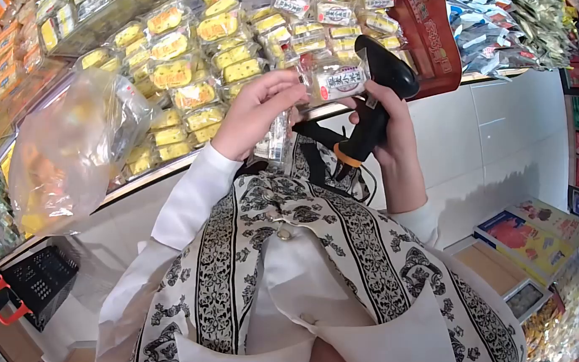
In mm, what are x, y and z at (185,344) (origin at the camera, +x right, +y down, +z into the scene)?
(-73, 116, 146)

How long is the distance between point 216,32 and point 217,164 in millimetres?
199

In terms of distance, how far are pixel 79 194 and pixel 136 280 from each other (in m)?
0.125

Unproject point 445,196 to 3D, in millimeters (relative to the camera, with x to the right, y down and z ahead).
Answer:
(1034, 79, 1486)

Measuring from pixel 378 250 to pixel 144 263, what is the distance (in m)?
0.258

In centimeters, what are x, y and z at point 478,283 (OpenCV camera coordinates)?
(19.2, 9.5, 19.2)

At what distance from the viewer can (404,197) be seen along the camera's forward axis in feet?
1.018

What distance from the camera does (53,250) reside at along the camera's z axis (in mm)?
1289

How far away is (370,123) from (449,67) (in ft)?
0.745

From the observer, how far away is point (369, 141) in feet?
1.019

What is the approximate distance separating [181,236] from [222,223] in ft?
0.264

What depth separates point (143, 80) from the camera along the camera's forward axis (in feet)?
1.131

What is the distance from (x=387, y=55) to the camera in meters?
0.259

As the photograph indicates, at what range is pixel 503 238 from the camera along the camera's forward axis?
3.963 feet

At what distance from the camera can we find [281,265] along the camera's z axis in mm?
199

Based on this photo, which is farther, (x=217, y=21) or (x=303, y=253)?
(x=217, y=21)

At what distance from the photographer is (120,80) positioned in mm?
292

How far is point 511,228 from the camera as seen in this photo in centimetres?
123.7

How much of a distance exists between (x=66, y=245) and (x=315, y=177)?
2003 millimetres
